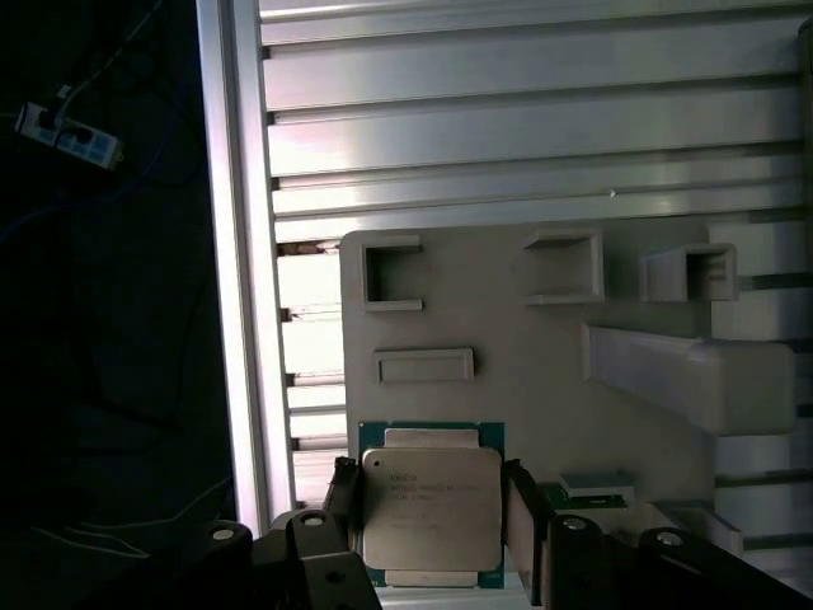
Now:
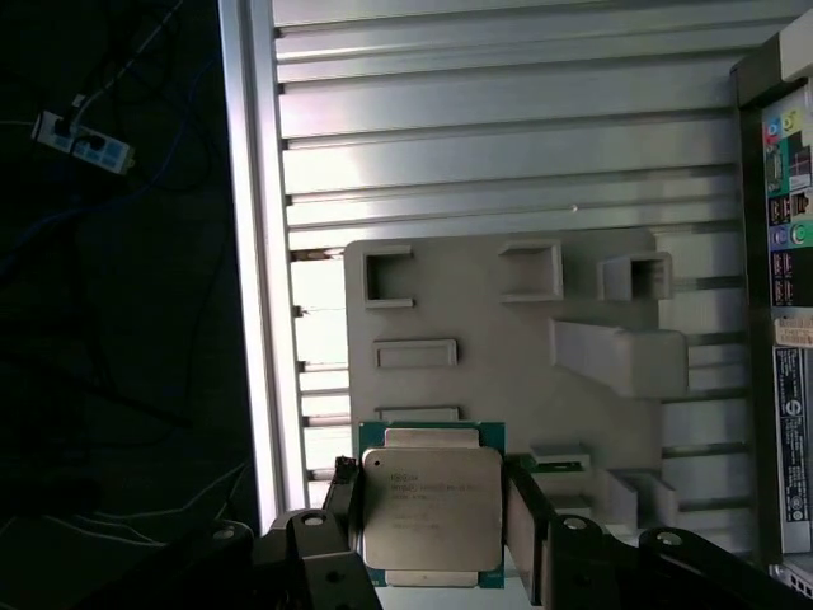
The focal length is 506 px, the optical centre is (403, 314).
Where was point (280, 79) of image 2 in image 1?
[264, 41]
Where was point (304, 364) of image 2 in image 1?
[293, 376]
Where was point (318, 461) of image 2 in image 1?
[308, 489]
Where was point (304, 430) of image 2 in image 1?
[293, 453]
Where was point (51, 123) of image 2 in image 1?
[35, 116]
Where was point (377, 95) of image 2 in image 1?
[377, 61]
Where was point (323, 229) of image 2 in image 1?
[315, 218]
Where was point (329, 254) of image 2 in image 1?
[322, 248]
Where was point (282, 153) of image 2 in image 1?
[267, 128]
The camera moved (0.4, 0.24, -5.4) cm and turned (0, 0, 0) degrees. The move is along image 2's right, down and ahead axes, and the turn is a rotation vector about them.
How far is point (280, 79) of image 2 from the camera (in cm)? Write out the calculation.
Match in image 1: (264, 41)
Lens distortion: small
Corrected for the turn = (264, 41) rotated by (0, 0, 0) degrees = (264, 41)
Parallax in y = 41 - 79 = -38 px
Pixels from centre = 41 - 314 = -273 px
Depth = (focal length * move down - pixels from centre * move ahead) / parallax = (506 * 0.24 - (-273) * (-5.4)) / (-38) = (121.44 - 1474.2) / (-38) = -1352.76 / (-38) = 35.6 cm
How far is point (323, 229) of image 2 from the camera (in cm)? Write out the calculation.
Match in image 1: (315, 218)
Lens distortion: small
Corrected for the turn = (315, 218) rotated by (0, 0, 0) degrees = (315, 218)
Parallax in y = 218 - 229 = -11 px
Pixels from centre = 218 - 314 = -96 px
Depth = (focal length * move down - pixels from centre * move ahead) / parallax = (506 * 0.24 - (-96) * (-5.4)) / (-11) = (121.44 - 518.4) / (-11) = -396.96 / (-11) = 36.1 cm
